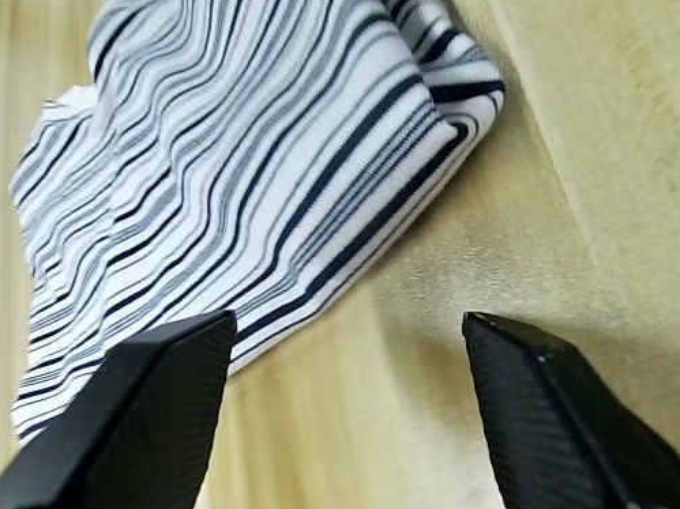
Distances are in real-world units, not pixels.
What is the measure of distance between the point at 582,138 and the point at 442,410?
75 mm

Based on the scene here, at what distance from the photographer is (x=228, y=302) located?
0.161 metres

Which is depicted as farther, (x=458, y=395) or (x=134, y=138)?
(x=134, y=138)

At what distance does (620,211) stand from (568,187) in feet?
0.041

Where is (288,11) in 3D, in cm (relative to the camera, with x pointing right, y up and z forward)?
(-1.7, 7.9, 14.7)

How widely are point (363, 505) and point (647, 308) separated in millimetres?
94

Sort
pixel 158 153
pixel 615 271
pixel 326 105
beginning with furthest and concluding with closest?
pixel 158 153 → pixel 326 105 → pixel 615 271

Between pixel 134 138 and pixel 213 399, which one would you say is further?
pixel 134 138

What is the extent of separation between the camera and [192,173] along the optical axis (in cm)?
17.9

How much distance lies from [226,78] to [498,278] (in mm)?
133

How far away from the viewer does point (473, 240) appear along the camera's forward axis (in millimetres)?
109

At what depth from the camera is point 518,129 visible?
10.6cm

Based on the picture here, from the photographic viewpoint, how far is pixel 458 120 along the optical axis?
0.344 feet

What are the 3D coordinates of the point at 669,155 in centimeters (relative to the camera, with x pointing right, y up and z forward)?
(6.8, 2.0, 8.5)

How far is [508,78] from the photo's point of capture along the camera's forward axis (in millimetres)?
110

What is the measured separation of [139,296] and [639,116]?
7.92 inches

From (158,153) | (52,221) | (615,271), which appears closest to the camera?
(615,271)

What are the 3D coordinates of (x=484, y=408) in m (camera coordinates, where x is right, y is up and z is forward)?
(0.032, -0.034, 0.087)

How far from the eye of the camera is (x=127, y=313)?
0.678 ft

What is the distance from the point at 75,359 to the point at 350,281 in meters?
0.194

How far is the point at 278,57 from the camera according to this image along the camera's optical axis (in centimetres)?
14.9

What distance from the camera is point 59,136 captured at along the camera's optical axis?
293mm

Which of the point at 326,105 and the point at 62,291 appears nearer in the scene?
the point at 326,105
